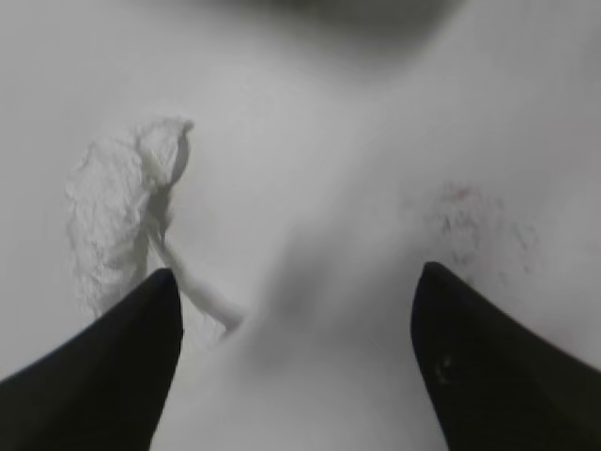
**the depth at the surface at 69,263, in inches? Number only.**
8.6

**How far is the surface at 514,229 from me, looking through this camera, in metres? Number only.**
0.197

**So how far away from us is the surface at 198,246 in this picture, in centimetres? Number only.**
21.2

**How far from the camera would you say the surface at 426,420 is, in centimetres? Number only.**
21.1

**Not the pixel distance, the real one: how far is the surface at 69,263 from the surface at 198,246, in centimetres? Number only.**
6.3

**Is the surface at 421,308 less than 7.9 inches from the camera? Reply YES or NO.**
YES

